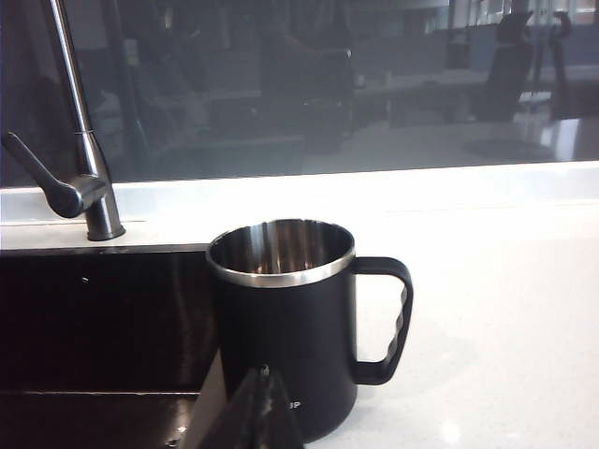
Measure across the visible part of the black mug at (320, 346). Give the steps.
Actual size ≈ 12.4 cm
Edges: (302, 220), (332, 429)
Apparent size = √((332 − 302)² + (429 − 220)²) = 211 px
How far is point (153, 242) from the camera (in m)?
0.545
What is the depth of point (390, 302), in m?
0.383
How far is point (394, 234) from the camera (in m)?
0.531
